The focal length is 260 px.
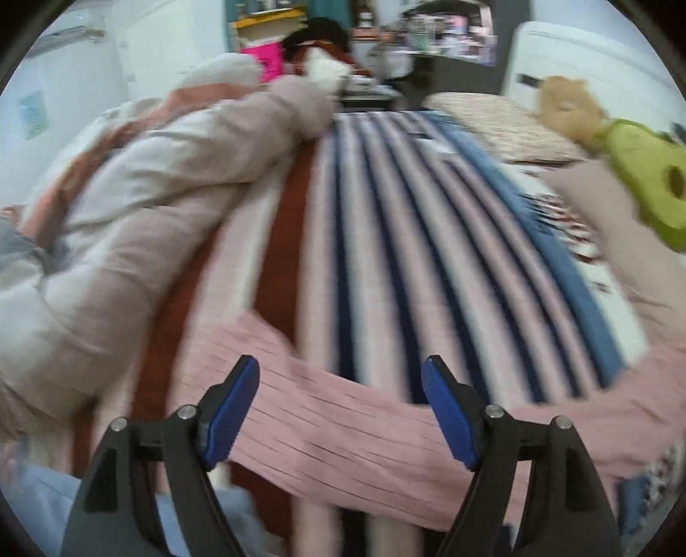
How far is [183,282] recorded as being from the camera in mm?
349

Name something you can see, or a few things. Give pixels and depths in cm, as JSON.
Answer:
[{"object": "rumpled duvet", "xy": [142, 206], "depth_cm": 30.5}, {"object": "striped blanket", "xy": [386, 239], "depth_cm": 38.9}]

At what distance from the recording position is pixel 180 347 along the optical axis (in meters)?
0.281

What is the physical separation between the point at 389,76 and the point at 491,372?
1.892 meters

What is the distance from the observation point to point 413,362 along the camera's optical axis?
263 mm

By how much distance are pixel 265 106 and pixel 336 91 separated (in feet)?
4.009

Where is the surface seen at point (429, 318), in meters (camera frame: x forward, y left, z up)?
(0.296, -0.105, -0.035)

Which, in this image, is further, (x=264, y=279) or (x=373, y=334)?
(x=264, y=279)

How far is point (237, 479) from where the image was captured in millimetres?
186

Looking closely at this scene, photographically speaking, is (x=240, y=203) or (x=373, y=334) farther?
(x=240, y=203)

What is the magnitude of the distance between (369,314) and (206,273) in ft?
0.812

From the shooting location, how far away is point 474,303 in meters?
0.304

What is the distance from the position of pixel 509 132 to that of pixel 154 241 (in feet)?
2.913

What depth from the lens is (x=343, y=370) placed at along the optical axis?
262mm

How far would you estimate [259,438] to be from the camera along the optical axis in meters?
0.214

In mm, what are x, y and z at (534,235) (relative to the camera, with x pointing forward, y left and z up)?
(378, -355, 98)

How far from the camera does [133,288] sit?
10.38 inches

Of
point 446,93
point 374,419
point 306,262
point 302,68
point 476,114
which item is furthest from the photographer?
point 302,68
